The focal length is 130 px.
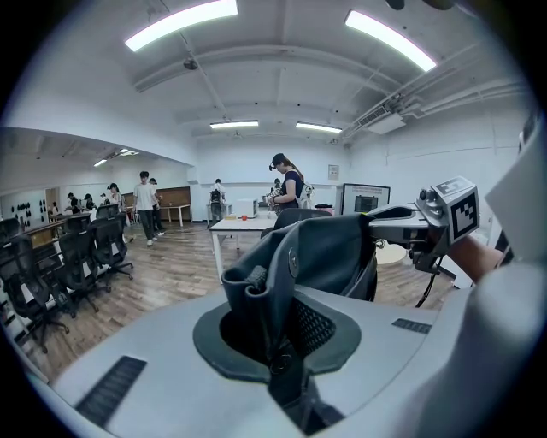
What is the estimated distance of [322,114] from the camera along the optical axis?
9.617 ft

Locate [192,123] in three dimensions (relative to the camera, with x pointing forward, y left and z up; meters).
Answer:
(2.949, 2.428, 2.839)

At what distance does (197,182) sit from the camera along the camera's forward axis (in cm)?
429.4

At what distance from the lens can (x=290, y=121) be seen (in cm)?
337.5

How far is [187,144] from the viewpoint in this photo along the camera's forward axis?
3478 millimetres

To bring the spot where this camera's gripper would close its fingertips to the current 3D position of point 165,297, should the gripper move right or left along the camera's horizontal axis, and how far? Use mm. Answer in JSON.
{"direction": "left", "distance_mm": 1293}

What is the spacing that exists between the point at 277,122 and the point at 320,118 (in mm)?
1297

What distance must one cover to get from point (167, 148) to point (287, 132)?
369.8 cm

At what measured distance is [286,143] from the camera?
417.0 centimetres

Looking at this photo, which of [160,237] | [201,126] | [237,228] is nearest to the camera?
[237,228]

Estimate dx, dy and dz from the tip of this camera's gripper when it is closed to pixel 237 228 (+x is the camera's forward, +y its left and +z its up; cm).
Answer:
(125.3, 40.8, -6.0)

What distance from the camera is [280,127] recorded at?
12.231 feet

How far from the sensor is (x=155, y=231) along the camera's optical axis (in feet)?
10.70

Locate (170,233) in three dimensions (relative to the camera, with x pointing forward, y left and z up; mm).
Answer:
(3230, 3092, -465)

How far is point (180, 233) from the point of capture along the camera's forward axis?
3.28m

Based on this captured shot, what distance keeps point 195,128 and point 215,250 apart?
4356 millimetres

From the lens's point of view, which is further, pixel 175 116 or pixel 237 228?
pixel 175 116

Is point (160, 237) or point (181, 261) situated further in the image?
point (160, 237)

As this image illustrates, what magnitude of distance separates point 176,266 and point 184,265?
0.13 m

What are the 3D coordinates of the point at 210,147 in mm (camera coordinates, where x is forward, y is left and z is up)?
(4051, 2295, 2574)

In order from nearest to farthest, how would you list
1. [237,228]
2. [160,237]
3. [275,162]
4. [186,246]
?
[237,228] < [275,162] < [186,246] < [160,237]

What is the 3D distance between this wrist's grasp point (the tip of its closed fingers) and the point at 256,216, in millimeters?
1969

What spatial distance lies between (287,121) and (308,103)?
0.90 metres

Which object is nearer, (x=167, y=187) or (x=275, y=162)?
(x=275, y=162)

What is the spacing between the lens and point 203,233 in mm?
3397

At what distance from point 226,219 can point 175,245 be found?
6.140ft

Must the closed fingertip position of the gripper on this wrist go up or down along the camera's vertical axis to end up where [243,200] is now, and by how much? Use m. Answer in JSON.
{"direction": "up", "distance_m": 0.310}
